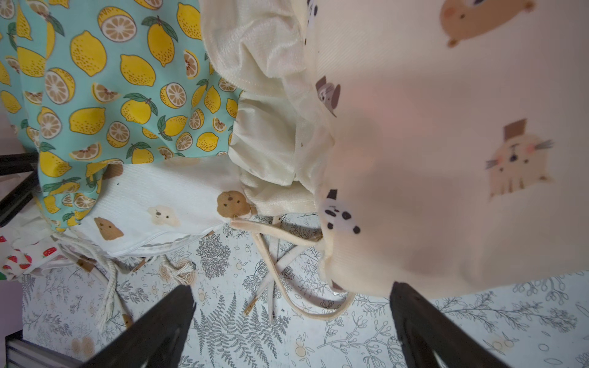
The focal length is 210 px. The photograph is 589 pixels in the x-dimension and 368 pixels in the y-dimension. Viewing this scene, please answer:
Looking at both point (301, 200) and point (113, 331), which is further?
point (113, 331)

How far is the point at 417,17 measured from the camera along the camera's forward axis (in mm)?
99

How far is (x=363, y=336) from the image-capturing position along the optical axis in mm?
225

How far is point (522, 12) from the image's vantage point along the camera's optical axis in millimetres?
83

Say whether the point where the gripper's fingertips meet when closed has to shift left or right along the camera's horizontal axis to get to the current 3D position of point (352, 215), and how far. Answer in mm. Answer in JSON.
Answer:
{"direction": "right", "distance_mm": 37}

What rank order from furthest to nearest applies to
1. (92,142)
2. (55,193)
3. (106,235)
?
1. (106,235)
2. (55,193)
3. (92,142)

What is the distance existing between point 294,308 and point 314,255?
6.4 centimetres

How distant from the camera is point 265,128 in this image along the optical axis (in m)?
0.21

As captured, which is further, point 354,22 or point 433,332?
point 354,22

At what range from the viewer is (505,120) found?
0.306 feet

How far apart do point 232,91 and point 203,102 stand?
0.03 meters

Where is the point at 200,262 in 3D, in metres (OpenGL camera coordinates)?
(-0.134, -0.111, -0.304)

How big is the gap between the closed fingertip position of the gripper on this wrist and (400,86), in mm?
114

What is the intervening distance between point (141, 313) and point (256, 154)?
1.121ft

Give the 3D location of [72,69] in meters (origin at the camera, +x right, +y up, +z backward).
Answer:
(-0.146, 0.070, -0.137)

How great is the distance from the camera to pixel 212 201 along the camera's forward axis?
0.761ft

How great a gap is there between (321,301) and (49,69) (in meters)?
0.30

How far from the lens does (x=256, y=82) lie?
0.18 metres

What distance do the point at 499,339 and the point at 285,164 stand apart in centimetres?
24.6

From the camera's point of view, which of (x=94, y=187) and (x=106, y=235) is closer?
(x=94, y=187)

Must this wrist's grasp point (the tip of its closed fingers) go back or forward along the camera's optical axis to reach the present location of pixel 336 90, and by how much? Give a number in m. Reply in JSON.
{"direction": "forward", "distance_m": 0.034}

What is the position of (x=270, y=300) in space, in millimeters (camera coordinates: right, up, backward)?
(-25, -138, -257)

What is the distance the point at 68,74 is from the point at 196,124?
0.09 metres

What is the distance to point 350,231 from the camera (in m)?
0.13

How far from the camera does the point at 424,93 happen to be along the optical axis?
0.10 metres

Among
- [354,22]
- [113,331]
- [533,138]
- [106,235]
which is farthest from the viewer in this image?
[113,331]

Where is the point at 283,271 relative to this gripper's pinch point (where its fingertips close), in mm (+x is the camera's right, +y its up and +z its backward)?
(-10, -55, -163)
